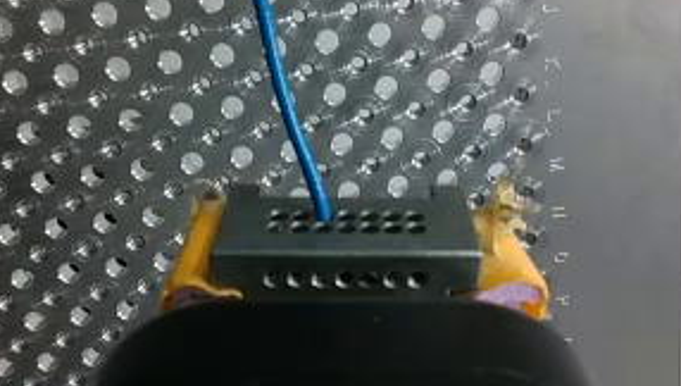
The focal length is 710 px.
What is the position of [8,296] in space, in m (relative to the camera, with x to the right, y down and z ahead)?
(-0.140, 0.044, 0.302)

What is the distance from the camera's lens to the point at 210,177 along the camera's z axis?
284 millimetres

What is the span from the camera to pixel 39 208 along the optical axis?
0.948ft

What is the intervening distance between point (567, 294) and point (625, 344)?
0.035m

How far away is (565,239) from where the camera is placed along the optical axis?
0.954 ft

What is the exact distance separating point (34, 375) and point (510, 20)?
0.249 meters

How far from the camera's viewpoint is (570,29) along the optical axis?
264 millimetres

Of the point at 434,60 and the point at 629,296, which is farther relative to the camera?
the point at 629,296

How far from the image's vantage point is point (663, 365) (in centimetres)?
30.9

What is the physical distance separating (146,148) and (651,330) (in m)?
0.222

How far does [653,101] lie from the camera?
271 millimetres

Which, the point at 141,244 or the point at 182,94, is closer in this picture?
the point at 182,94

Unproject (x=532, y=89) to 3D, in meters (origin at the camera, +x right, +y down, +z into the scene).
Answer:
(0.073, -0.039, 0.271)

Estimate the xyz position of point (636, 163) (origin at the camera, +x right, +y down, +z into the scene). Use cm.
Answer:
(11.6, -1.2, 28.0)

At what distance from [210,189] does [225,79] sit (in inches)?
1.76

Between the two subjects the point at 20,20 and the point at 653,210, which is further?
the point at 653,210

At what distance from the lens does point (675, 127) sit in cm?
27.5

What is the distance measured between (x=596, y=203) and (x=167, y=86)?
175 mm

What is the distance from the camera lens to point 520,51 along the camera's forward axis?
266 mm

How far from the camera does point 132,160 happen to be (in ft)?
0.925

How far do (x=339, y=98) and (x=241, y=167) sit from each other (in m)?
0.048
